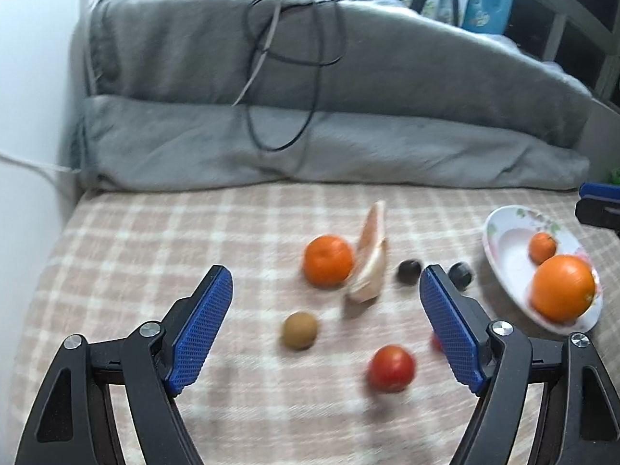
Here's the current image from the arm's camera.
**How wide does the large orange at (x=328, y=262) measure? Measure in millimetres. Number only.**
40

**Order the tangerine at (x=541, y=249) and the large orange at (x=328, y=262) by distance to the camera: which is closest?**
large orange

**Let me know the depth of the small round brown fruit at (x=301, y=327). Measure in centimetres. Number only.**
18.4

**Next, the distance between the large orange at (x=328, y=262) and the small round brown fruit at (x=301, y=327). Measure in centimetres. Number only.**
5.6

